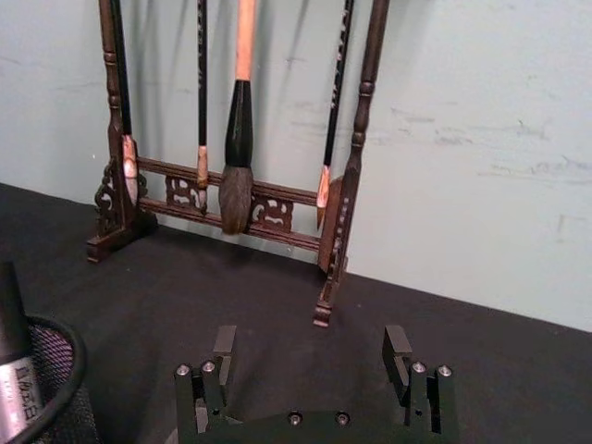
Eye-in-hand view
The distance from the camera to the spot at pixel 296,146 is 38.3 centimeters.
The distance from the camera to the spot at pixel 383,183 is 36.7 centimeters.
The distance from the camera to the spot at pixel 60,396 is 13.3 centimeters.
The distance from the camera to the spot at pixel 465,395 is 27.1 centimeters.
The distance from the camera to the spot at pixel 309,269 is 41.3 centimeters.
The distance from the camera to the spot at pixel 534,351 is 32.1 centimeters.
